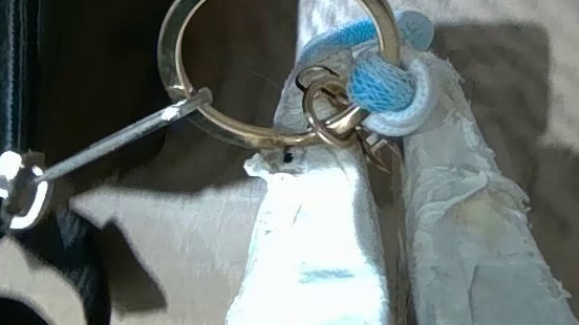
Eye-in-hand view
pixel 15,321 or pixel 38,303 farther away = pixel 38,303
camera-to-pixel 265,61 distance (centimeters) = 27.3
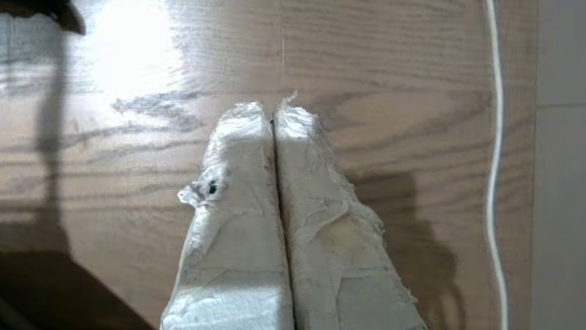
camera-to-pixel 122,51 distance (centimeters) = 57.2
